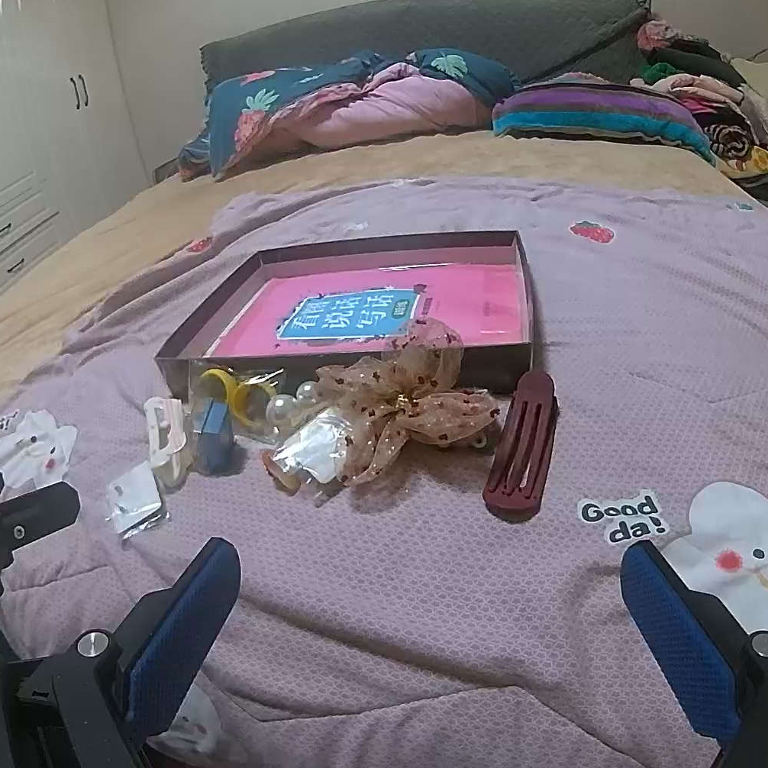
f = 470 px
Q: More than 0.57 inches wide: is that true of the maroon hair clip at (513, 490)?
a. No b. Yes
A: b
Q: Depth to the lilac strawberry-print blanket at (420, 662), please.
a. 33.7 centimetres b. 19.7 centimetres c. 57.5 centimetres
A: b
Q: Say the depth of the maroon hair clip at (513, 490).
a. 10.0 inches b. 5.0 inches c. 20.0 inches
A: a
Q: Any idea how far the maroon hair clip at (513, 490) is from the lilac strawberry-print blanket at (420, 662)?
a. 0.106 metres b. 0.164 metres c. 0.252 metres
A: a
